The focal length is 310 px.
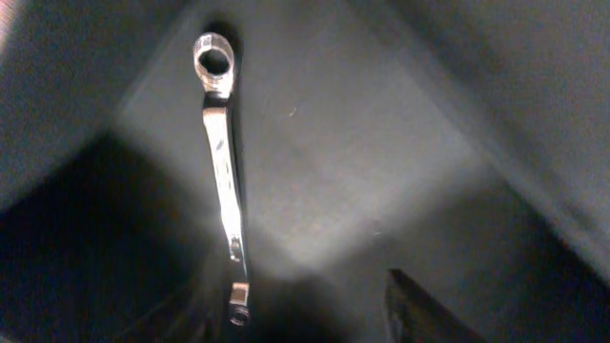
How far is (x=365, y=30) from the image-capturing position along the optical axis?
0.416ft

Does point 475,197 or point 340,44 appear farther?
point 475,197

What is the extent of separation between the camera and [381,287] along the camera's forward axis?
0.608ft

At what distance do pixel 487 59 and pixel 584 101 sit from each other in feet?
0.150

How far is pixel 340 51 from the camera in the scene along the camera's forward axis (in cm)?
13.2

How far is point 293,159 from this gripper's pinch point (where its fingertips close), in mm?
74

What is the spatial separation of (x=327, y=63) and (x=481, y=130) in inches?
2.97

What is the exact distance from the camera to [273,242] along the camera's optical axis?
0.596 feet

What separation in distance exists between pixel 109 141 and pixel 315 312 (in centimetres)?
16.0

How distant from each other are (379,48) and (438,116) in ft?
0.133

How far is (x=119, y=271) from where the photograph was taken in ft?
0.558

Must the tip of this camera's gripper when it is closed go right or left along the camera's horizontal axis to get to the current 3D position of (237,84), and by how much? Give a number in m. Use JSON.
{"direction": "left", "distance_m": 0.030}

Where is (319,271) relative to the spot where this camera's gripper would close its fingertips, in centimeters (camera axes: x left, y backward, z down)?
(-1.1, -9.2, 2.6)

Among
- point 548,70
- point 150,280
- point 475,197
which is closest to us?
point 548,70

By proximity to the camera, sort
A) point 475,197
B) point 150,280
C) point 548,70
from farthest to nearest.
point 150,280 > point 475,197 > point 548,70

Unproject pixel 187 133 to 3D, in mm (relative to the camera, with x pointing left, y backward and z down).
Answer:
(59, -157, -19)

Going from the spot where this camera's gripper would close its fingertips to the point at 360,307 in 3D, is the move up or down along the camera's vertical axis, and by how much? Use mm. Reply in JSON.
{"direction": "down", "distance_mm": 51}

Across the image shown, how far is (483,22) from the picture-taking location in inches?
4.74

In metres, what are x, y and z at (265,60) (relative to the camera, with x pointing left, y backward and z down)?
(0.016, -0.137, -0.049)

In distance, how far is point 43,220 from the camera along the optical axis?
15.1 centimetres

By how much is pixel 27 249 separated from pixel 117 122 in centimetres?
7.1

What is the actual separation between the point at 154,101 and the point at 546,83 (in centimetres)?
17.6

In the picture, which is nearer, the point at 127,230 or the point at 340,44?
the point at 340,44

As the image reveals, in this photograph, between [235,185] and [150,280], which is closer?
[235,185]

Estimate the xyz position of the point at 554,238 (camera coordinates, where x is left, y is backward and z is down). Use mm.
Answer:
(-129, -157, 35)

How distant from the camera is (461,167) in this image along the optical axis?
147 millimetres

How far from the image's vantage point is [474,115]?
136 mm
